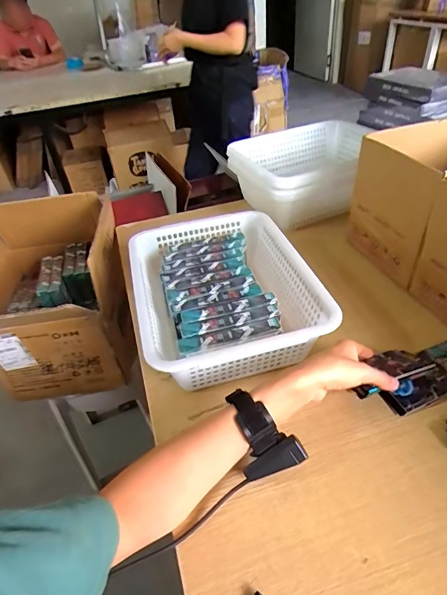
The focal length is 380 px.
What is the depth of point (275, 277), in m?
0.585
